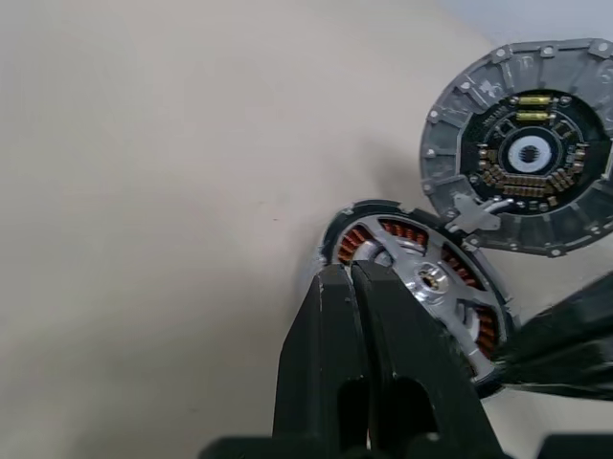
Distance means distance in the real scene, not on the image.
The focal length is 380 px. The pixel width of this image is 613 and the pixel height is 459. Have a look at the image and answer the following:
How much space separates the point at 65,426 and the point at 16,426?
1.1 cm

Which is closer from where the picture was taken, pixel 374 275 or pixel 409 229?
pixel 374 275

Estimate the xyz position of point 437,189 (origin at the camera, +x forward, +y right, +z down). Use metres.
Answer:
(0.161, 0.056, -0.018)

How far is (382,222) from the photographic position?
15.6cm

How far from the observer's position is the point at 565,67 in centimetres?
14.0

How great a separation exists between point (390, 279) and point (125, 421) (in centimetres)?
8.3

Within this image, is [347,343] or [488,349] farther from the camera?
[488,349]

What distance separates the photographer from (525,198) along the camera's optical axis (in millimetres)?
151

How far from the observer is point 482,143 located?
0.508ft

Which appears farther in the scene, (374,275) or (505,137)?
(505,137)

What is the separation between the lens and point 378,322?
0.227ft

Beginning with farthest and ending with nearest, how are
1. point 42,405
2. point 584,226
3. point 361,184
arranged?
point 361,184, point 584,226, point 42,405

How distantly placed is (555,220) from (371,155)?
10.7cm

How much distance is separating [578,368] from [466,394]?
71 millimetres

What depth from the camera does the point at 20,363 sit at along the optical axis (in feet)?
0.343

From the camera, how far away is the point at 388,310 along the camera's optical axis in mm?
73

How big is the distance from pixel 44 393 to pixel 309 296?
0.266ft

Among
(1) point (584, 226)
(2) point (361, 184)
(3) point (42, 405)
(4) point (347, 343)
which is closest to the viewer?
(4) point (347, 343)

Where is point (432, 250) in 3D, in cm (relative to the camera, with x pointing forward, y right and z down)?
(15.4, 5.1, 0.7)

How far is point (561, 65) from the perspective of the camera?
0.459ft

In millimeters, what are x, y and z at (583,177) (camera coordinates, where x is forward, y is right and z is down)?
(141, 105, -21)

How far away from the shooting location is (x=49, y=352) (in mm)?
108
